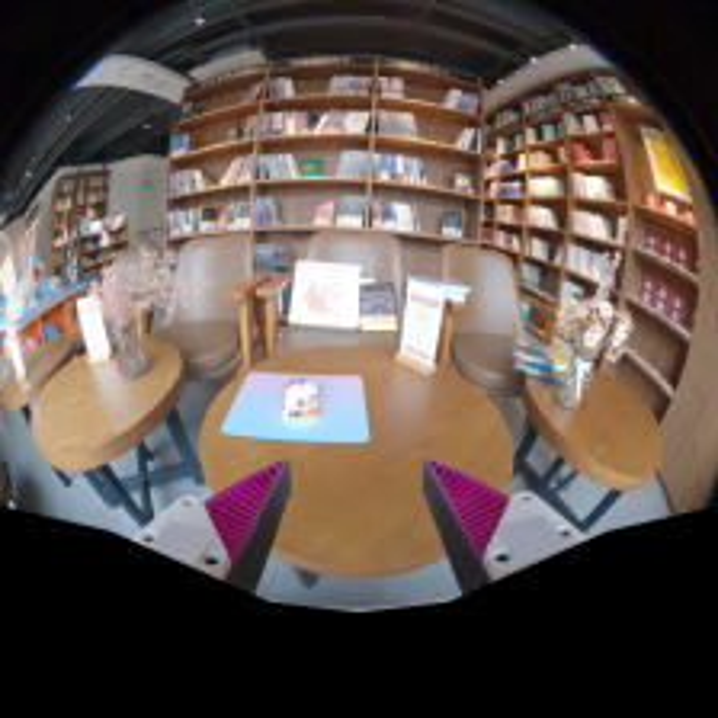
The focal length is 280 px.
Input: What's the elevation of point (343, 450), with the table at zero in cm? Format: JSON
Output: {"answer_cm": 0.0}
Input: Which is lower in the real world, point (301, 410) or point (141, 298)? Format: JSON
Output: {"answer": "point (301, 410)"}
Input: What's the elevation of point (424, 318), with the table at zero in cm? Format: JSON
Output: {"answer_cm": 12.6}
